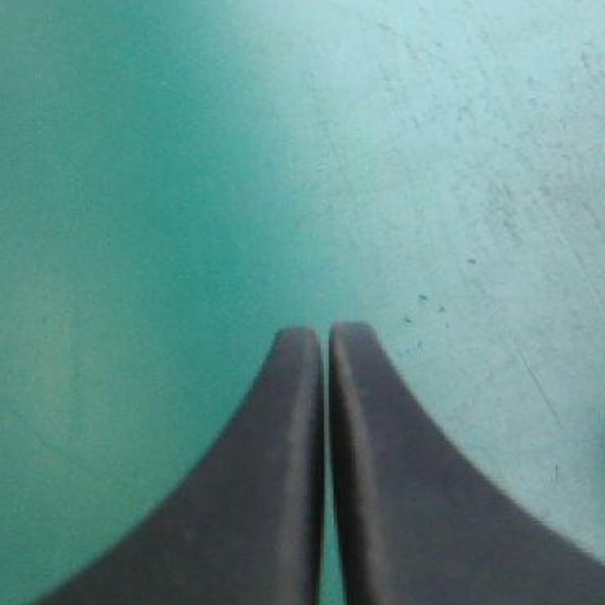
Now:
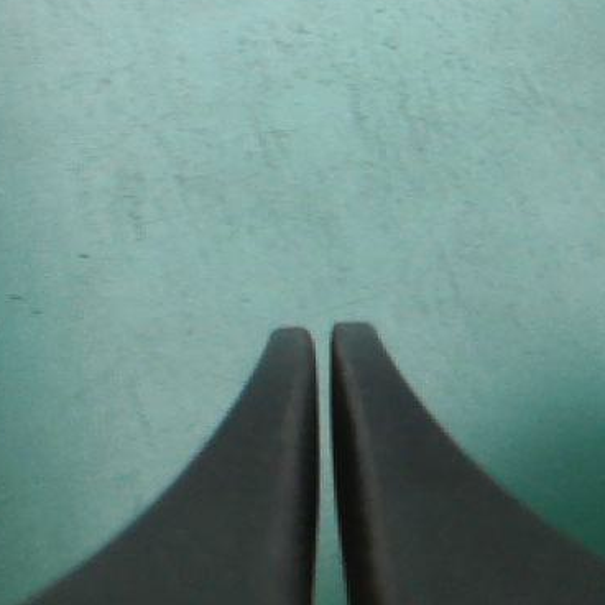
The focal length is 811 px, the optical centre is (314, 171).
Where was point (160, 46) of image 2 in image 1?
[509, 72]
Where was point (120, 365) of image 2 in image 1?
[520, 355]
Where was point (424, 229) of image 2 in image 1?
out of view
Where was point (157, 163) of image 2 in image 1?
[522, 177]
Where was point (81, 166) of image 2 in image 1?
[457, 185]
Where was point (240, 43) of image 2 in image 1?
[583, 59]
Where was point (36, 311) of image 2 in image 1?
[441, 310]
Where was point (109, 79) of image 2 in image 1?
[468, 107]
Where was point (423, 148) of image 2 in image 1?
out of view
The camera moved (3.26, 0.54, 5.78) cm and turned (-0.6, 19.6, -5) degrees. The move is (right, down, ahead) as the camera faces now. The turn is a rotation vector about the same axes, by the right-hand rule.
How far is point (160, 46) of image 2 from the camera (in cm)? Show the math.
In image 1: (509, 72)
Lens distortion: small
Corrected for the turn = (509, 72) rotated by (0.6, -19.6, 5) degrees = (236, 71)
Parallax in x = 236 - 160 = 76 px
Pixels from centre = 236 - 314 = -78 px
Depth = (focal length × move right - pixels from centre × move ahead) / parallax = (811 × 3.26 - (-78) × 5.78) / 76 = (2643.86 - (-450.84)) / 76 = 3094.7 / 76 = 40.7 cm
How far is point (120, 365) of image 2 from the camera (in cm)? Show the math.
In image 1: (520, 355)
Lens distortion: small
Corrected for the turn = (520, 355) rotated by (0.6, -19.6, 5) degrees = (222, 347)
Parallax in x = 222 - 120 = 102 px
Pixels from centre = 222 - 314 = -92 px
Depth = (focal length × move right - pixels from centre × move ahead) / parallax = (811 × 3.26 - (-92) × 5.78) / 102 = (2643.86 - (-531.76)) / 102 = 3175.62 / 102 = 31.1 cm
